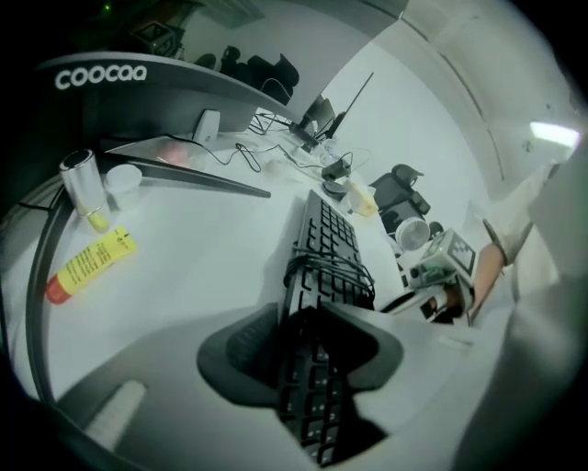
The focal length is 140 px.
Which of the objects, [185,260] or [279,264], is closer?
[185,260]

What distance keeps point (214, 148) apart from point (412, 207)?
6.099ft

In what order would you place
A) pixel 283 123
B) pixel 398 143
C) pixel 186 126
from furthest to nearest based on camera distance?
pixel 398 143 → pixel 283 123 → pixel 186 126

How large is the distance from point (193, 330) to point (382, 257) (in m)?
0.417

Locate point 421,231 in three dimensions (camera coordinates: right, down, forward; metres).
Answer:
(0.473, -0.017, 0.424)

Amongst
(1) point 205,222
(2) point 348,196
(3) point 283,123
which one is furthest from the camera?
(3) point 283,123

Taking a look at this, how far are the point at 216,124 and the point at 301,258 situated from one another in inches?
10.55

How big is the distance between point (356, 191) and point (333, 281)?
0.335 m

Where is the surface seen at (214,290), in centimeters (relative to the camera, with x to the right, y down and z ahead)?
(-6.6, 4.4, 9.8)

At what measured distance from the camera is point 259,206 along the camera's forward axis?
18.4cm

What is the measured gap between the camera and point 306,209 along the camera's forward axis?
20.4 cm

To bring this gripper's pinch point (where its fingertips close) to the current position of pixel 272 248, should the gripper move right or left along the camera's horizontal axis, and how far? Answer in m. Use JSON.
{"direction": "left", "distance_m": 0.036}

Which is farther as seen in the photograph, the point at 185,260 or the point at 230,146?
the point at 230,146

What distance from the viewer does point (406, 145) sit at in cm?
108.9

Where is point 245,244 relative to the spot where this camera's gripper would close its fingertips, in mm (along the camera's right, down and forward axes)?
(-61, -45, 30)

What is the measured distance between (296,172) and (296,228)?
7.79 inches

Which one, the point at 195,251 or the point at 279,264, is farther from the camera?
the point at 279,264

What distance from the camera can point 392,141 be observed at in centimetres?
112.0

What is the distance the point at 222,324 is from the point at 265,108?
0.233 m

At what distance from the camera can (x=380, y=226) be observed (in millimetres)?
530

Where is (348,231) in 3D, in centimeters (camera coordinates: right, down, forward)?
(9.7, -0.8, 25.0)

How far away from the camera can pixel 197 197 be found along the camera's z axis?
13.1cm

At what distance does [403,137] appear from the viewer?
105.6 centimetres

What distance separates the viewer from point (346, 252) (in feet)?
0.657

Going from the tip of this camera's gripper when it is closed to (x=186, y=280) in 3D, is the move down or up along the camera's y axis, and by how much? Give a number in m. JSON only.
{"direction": "up", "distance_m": 0.019}

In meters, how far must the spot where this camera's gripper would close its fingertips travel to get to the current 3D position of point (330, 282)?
0.040

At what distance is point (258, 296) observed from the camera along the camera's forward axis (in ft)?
0.386
